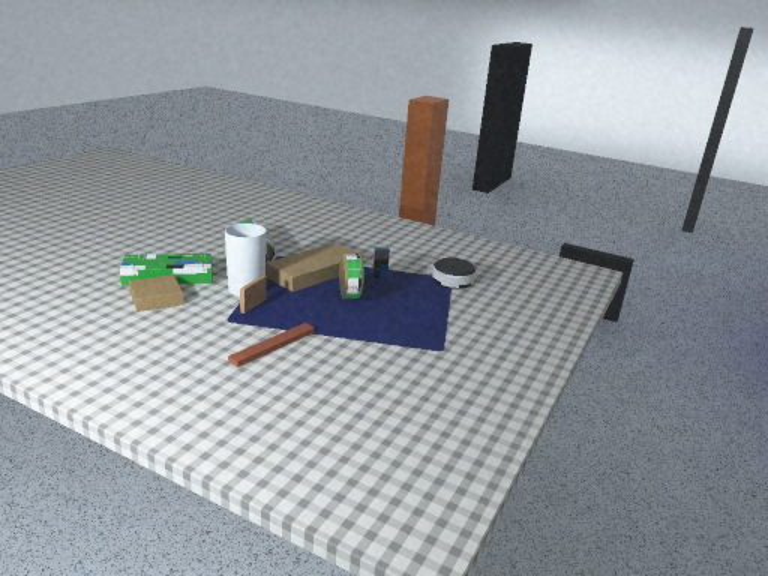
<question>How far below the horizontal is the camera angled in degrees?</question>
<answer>25</answer>
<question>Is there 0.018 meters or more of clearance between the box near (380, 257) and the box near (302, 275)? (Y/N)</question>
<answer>Y</answer>
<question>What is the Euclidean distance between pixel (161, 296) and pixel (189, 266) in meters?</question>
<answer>0.111</answer>
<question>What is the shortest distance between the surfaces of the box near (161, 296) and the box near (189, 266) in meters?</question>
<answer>0.010</answer>
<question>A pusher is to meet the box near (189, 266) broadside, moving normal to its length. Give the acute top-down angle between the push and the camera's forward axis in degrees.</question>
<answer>13</answer>
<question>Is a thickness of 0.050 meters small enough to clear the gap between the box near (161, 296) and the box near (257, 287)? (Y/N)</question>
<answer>Y</answer>
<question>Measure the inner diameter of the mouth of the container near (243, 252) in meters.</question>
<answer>0.070</answer>
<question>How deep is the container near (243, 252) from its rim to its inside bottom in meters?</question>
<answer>0.111</answer>
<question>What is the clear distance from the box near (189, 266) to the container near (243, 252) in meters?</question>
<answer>0.035</answer>
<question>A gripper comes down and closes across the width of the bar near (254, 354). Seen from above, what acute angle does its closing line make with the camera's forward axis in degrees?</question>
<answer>49</answer>
